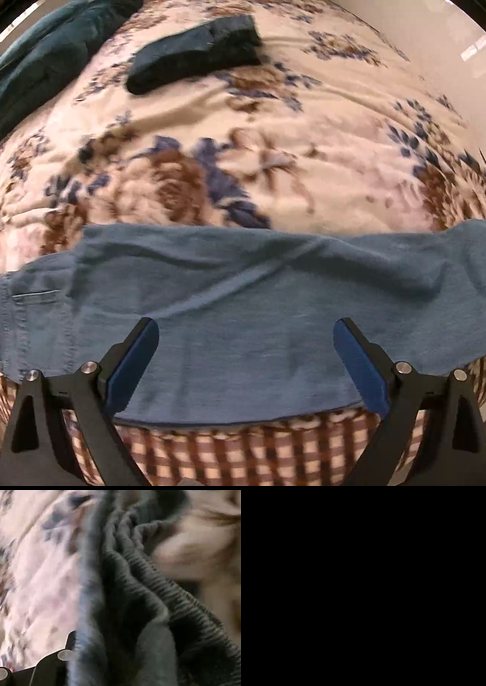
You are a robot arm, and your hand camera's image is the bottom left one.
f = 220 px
> How much farther than point <142, 651> is point <61, 569> from the camera, in metres? Number only.
0.223
> Point <210, 623> is how far from the camera, in metres? Number only.
0.074
> At what distance from the camera does point <168, 649> appear, in metres? Number only.
0.068
> Find the distance between point <153, 651> and the camera. (Unit: metres) Number only.
0.067
> How far is point <153, 651> located from point <188, 663>, in metres? Number only.
0.020
> I'd like the distance from the camera to point <188, 663>. (Unit: metres) Number only.
0.077
> Point <86, 628> is how far from the camera, in metres? Number only.
0.074
> how far apart point <210, 623> and point <142, 651>
(Unit: metres) Number only.
0.027
